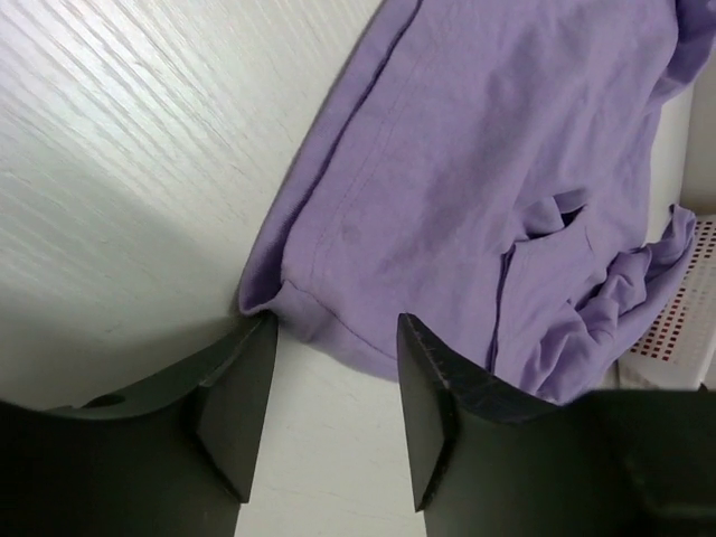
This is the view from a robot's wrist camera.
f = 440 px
the lavender shirt at pixel column 469, row 167 depth from viewpoint = 203 mm
the surface at column 503, row 64 depth from viewpoint = 202 mm
the surface at column 601, row 177 depth from viewpoint = 305 mm
the surface at column 251, row 238 depth from viewpoint = 134 mm
the surface at column 441, row 197 depth from viewpoint = 198 mm
